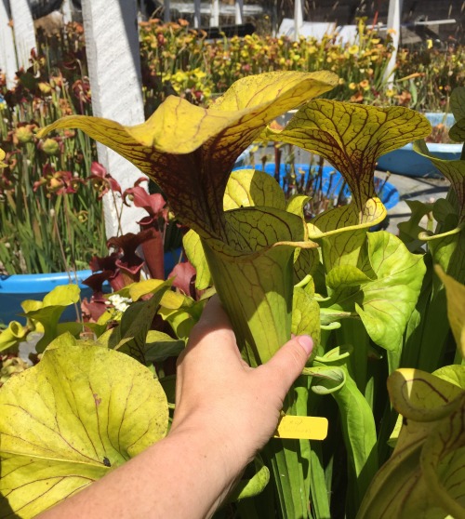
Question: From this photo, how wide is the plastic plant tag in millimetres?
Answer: ~16 mm

